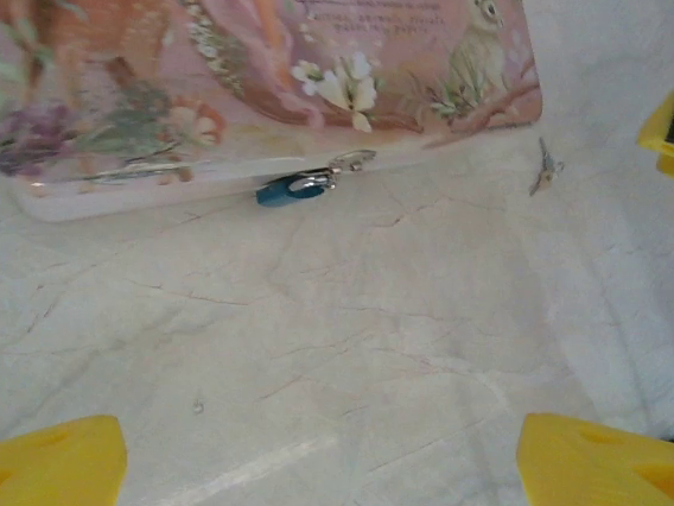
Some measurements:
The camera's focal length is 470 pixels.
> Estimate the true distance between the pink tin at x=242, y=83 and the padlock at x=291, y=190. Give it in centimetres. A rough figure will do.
Approximately 6cm.
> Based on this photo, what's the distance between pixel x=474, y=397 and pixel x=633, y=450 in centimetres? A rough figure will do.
About 26cm apart.
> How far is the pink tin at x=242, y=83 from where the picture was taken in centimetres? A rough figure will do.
The camera is 16cm from the pink tin at x=242, y=83.
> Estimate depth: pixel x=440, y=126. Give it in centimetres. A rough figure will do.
Somewhere near 21cm.
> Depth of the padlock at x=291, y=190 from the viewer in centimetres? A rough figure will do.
Roughly 22cm from the viewpoint.
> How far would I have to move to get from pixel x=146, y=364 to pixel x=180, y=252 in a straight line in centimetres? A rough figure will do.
~6cm
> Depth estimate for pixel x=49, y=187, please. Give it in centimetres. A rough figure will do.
Looks like 13cm.
